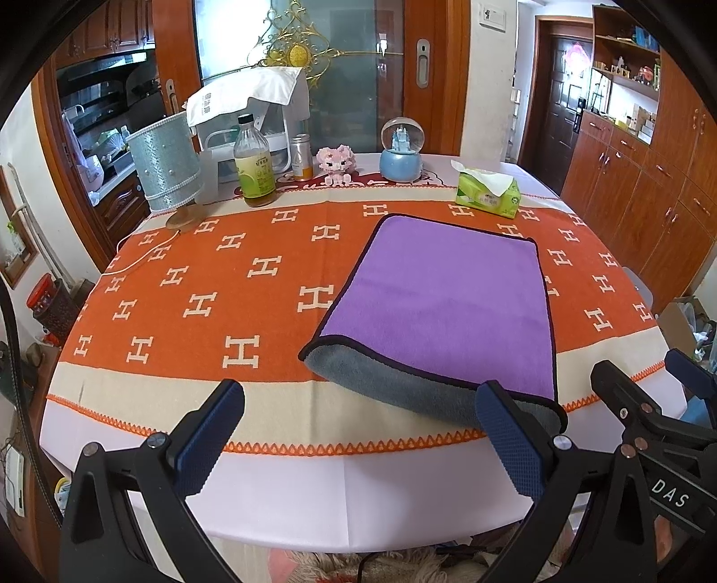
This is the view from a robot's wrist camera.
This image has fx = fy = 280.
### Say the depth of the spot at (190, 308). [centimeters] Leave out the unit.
35.3

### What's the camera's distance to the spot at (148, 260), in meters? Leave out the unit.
0.439

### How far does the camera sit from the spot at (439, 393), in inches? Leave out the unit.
9.7

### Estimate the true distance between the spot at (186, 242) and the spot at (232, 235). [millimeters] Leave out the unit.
109

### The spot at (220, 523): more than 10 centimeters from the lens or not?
Yes.

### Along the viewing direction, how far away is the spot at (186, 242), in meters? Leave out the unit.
0.468

